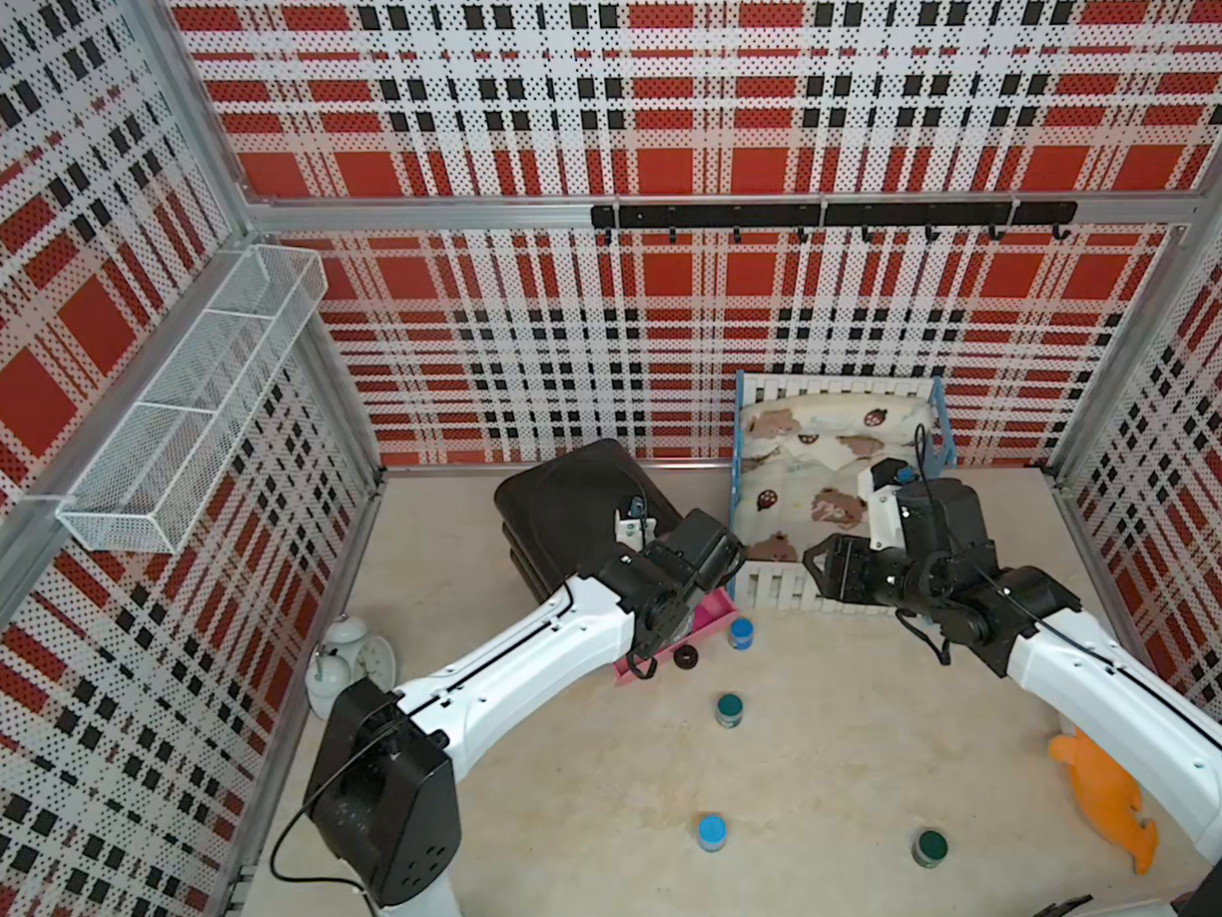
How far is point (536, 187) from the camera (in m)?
0.91
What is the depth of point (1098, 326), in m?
1.07
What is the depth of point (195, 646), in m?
0.84
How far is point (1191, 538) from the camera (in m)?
0.97
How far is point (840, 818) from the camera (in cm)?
87.4
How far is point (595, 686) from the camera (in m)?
0.98
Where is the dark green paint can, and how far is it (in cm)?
(928, 850), 81.6 cm
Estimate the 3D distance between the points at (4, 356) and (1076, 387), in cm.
129.8
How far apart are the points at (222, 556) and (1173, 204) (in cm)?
125.0
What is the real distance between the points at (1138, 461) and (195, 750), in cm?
130.6
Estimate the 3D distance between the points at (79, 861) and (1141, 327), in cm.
138.6
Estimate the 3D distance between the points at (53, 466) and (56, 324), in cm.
13.0
